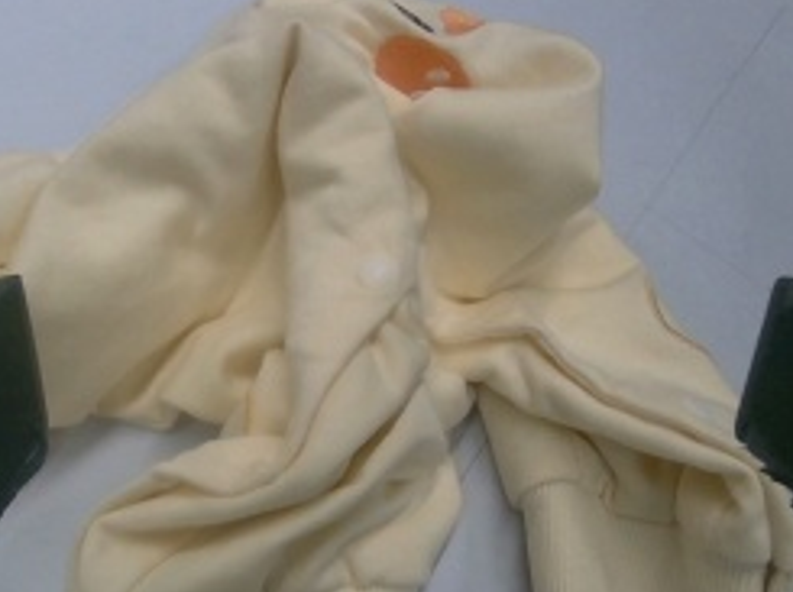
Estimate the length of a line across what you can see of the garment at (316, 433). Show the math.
Physical size ≈ 17.4 cm
Opposite edges: (83, 538), (647, 285)
Apparent size = √((647 − 83)² + (538 − 285)²) = 618 px
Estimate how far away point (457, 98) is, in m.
0.19
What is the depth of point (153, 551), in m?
0.16
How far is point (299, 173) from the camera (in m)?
0.18
